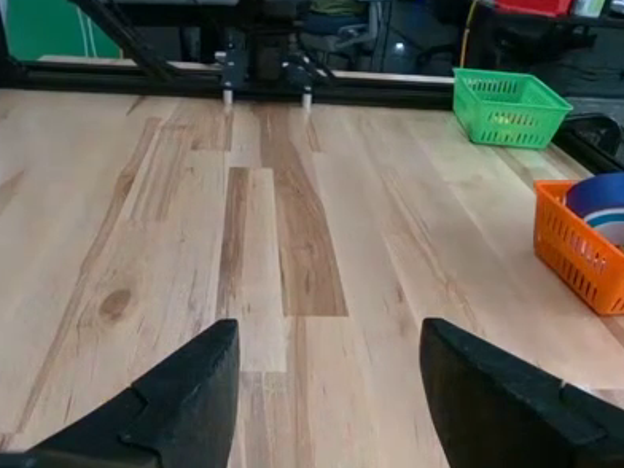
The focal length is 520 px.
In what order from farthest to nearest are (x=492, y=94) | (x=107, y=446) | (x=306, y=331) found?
1. (x=492, y=94)
2. (x=306, y=331)
3. (x=107, y=446)

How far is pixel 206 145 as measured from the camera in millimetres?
565

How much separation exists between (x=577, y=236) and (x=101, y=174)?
40.9cm

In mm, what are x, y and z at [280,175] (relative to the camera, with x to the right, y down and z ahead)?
(-32, -58, 519)

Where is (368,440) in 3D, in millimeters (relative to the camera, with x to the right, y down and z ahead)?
(29, 105, 262)

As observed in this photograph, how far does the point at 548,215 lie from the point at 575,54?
426.5 centimetres

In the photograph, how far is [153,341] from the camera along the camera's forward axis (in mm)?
305

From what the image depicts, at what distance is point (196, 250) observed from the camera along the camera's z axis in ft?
1.284

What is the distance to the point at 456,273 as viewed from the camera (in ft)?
1.311

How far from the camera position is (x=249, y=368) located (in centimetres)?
29.4

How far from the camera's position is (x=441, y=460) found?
10.06 inches

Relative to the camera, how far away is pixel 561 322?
1.182 feet

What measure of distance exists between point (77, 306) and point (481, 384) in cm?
30.4

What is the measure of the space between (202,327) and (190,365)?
9.74 inches

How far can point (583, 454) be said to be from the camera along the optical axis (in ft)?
0.190

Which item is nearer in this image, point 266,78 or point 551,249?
point 551,249

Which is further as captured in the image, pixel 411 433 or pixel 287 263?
pixel 287 263

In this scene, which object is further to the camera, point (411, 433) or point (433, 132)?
point (433, 132)

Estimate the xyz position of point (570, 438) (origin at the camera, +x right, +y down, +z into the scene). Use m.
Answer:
(0.030, 0.024, 0.061)

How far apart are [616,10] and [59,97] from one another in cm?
244.0

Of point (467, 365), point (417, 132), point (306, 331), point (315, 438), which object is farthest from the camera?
point (417, 132)

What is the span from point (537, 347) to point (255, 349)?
18.0 centimetres

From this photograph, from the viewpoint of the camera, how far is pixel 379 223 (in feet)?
1.491
